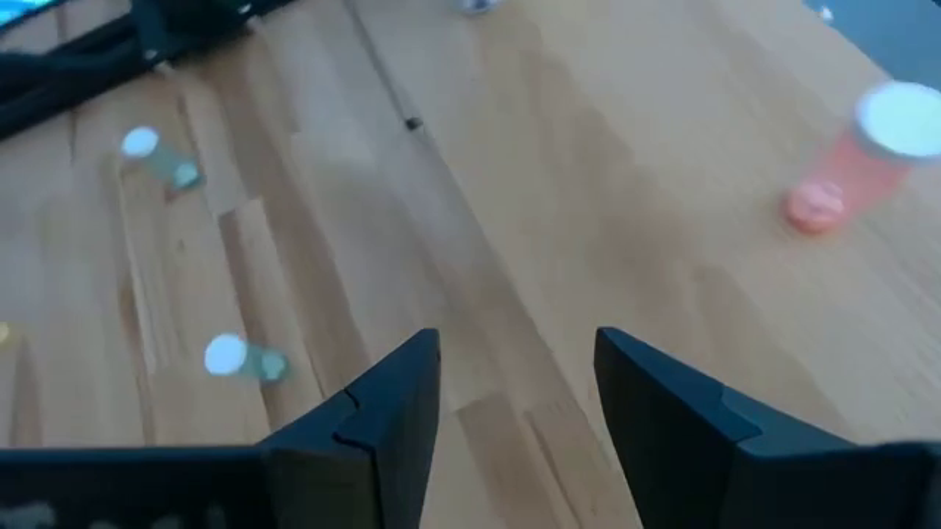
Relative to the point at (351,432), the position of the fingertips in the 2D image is higher.
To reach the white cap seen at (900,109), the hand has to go right.
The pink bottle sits 13 centimetres from the gripper's fingertips.
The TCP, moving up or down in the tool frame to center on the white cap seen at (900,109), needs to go 5 centimetres up.
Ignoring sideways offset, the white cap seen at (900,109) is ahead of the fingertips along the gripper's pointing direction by 5 centimetres.
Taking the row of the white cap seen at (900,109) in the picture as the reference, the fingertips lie below it.
